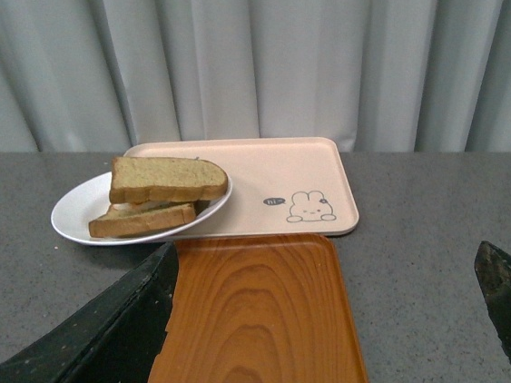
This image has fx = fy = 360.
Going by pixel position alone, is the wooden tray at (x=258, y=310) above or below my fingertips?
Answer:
below
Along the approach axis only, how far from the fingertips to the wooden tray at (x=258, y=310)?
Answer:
0.171 m
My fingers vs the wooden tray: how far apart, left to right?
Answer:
left 0.041 m
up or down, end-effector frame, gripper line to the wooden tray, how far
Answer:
down 0.241 m
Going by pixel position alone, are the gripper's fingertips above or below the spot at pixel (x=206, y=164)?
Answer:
below
